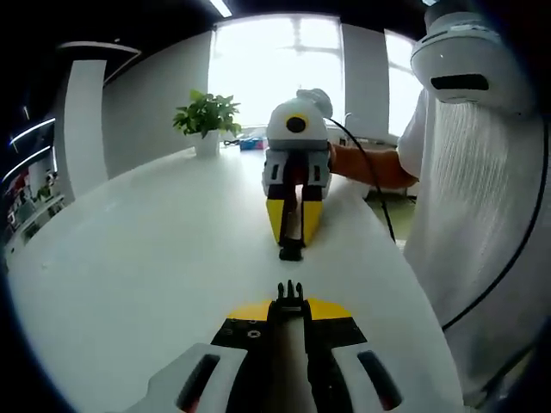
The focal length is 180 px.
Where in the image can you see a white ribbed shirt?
(491, 224)

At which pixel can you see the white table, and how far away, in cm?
(155, 258), 16.9 cm

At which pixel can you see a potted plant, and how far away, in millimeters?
(205, 120), 719 millimeters

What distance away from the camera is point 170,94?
1.683 m

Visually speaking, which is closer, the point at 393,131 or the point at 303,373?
the point at 303,373

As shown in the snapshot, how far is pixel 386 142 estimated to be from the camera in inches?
76.83

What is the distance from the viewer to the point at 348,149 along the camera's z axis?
1.052 ft

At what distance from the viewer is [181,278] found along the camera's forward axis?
148mm

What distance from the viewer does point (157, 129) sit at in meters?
1.902

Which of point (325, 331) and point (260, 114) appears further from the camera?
point (260, 114)

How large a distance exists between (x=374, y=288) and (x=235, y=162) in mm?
605

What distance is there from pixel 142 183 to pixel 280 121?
1.753ft

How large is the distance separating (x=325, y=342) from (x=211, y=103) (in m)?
0.959

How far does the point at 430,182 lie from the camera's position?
0.198 meters

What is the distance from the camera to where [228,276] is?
15.5cm

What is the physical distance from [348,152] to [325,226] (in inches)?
6.89

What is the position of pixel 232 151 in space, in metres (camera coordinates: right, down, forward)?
(-0.270, -0.342, 0.891)

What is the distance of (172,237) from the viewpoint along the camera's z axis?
0.206m

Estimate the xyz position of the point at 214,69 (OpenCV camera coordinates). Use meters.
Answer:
(-0.912, -1.939, 1.680)

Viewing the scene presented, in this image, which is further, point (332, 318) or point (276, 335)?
point (276, 335)
